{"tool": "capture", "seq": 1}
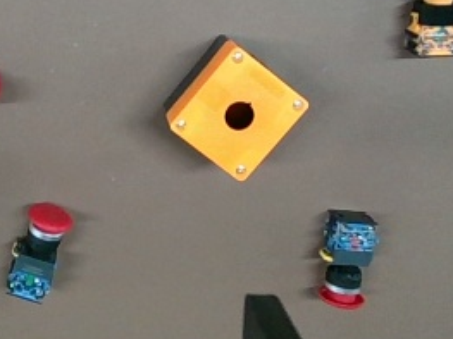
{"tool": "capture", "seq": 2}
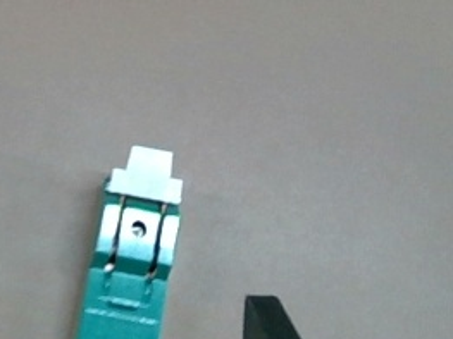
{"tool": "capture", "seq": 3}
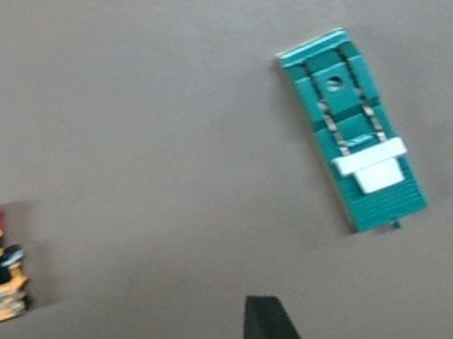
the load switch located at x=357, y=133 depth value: 42.1 centimeters
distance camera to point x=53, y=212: 46.4 centimeters
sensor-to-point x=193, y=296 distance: 46.8 centimeters
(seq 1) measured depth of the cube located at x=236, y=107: 50.8 centimeters
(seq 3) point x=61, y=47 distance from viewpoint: 45.0 centimeters
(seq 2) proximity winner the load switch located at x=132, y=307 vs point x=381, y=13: the load switch located at x=132, y=307
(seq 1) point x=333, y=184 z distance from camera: 60.0 centimeters
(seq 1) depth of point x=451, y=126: 59.9 centimeters
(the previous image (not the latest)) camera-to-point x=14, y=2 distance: 40.9 centimeters
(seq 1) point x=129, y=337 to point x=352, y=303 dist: 19.6 centimeters
